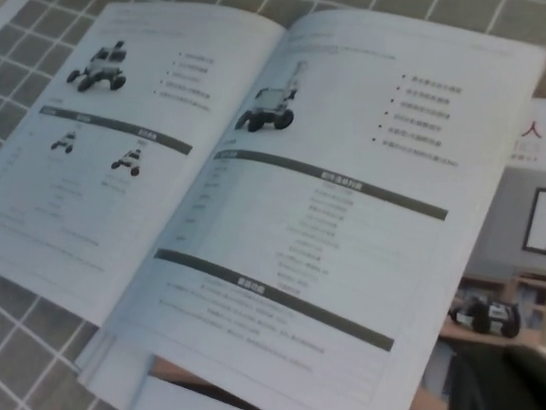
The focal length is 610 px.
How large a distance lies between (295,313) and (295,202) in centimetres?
7.5

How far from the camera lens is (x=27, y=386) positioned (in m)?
0.415

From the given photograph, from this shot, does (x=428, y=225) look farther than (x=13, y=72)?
No

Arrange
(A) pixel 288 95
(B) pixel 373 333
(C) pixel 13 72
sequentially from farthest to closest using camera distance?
1. (C) pixel 13 72
2. (A) pixel 288 95
3. (B) pixel 373 333

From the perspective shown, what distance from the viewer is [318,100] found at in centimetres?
43.4

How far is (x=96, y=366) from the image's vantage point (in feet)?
1.323

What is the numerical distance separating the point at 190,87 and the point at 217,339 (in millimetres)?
222

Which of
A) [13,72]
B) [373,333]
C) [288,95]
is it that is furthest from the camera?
[13,72]

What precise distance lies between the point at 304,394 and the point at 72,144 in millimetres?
290

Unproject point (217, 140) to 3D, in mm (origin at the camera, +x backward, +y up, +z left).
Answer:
(-466, 49, 42)

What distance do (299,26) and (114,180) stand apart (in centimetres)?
19.0

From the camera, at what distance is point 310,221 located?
390 millimetres

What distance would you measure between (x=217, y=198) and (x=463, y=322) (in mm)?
175

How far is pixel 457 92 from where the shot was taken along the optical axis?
41.9 cm

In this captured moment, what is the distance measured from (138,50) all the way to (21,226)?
0.180m

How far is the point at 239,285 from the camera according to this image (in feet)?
1.244

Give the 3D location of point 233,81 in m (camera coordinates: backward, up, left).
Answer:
(-0.492, 0.099, 0.031)

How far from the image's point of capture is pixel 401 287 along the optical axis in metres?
0.363

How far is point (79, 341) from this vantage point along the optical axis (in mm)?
422

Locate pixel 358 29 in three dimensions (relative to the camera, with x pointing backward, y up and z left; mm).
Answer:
(-453, 127, -62)

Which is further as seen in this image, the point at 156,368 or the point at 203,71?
the point at 203,71

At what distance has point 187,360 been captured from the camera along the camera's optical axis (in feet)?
1.202
